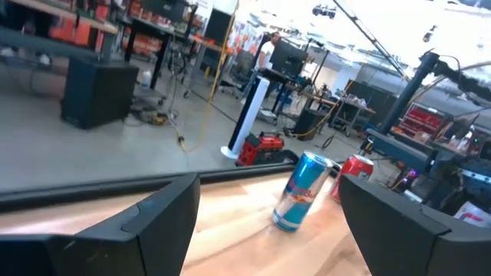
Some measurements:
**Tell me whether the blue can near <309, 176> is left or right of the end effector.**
That's right.

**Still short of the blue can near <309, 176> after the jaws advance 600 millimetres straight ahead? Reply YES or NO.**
NO

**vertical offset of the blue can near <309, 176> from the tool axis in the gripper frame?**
The gripper should go 129 millimetres down.

